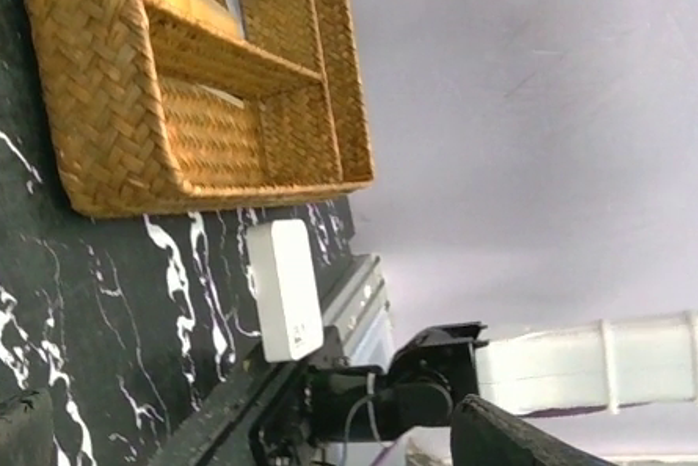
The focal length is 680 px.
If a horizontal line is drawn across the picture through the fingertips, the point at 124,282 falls above it.
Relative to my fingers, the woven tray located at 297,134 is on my right.
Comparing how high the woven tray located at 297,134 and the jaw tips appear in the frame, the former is higher.
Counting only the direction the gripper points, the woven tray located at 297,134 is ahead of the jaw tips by 14.4 inches.
